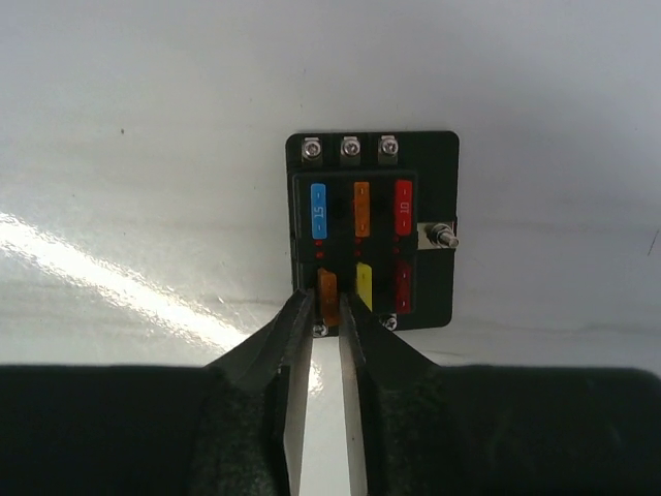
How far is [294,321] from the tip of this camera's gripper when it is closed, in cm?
4.1

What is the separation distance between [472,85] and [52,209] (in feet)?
0.566

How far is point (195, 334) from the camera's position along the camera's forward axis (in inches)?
6.81

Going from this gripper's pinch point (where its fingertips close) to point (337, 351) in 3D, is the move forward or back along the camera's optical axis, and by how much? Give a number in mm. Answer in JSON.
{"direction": "forward", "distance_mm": 34}

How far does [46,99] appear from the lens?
0.146 m

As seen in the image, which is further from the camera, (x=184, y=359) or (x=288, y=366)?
(x=184, y=359)

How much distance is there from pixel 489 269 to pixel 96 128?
0.171 m

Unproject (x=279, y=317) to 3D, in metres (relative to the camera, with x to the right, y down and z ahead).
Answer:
(-0.015, 0.018, 0.112)

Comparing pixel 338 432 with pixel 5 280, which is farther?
pixel 338 432

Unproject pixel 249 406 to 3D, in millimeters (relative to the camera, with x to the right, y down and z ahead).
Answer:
(-9, 17, 44)

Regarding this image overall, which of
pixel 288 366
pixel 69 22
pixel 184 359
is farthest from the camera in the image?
pixel 184 359

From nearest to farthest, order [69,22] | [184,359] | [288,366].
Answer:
[288,366] < [69,22] < [184,359]

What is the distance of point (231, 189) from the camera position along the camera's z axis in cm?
16.1

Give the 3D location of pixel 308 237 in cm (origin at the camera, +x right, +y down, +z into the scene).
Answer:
(-0.9, -0.5, 14.9)

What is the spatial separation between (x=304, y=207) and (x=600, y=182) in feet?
0.441

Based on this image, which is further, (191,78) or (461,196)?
(461,196)

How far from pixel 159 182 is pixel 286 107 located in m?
0.057

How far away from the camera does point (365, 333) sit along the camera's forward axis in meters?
0.099

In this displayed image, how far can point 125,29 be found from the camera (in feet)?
0.473

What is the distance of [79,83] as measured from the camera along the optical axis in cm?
14.6

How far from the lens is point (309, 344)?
0.428ft

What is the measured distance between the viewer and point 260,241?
167 mm

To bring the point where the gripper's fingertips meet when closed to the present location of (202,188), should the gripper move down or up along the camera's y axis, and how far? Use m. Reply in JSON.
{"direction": "up", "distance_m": 0.042}

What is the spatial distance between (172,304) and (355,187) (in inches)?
3.56

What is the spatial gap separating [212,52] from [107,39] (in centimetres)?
3.7

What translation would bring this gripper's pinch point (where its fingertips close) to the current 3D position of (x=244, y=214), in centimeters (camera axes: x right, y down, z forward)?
(-3.0, -3.3, 1.5)

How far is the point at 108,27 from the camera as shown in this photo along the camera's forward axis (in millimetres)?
143
